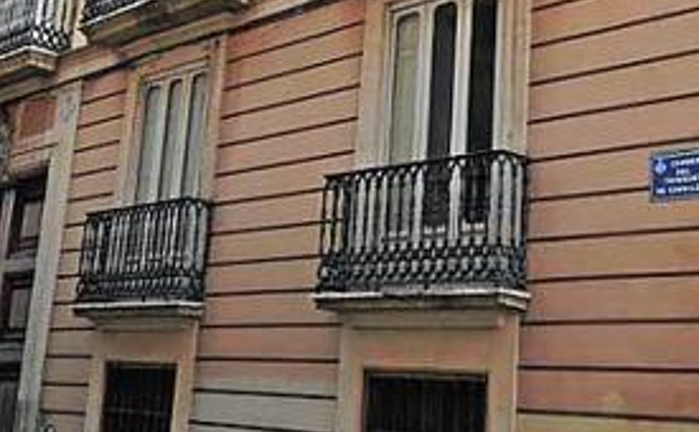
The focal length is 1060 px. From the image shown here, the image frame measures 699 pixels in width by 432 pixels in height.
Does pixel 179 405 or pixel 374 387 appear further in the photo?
pixel 179 405

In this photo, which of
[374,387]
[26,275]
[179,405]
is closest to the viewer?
[374,387]

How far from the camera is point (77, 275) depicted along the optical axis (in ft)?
37.8

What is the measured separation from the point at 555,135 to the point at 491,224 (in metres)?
0.77

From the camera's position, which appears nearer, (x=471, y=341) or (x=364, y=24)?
(x=471, y=341)

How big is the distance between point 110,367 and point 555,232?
5.50m

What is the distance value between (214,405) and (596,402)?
394 cm

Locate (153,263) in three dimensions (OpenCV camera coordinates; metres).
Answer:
(-1.89, 0.46, 10.28)

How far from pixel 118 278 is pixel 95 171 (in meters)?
1.74

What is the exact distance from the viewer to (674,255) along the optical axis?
258 inches

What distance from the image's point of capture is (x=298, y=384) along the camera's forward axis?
8728 mm

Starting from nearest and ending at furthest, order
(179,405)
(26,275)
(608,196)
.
(608,196) < (179,405) < (26,275)

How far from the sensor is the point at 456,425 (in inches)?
301

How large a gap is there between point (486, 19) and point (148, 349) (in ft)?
15.2

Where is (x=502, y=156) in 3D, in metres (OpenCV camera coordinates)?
(1.07, -0.42, 7.42)

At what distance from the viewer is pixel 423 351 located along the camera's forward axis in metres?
7.77

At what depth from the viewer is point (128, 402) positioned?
1060 centimetres

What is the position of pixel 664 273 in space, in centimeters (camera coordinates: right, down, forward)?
(196, 36, 658)

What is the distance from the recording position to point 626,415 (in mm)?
6580

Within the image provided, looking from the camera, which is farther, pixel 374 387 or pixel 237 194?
pixel 237 194

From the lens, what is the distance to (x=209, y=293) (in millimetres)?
9813

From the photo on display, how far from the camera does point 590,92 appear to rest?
7.27m

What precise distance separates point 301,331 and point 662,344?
328 centimetres
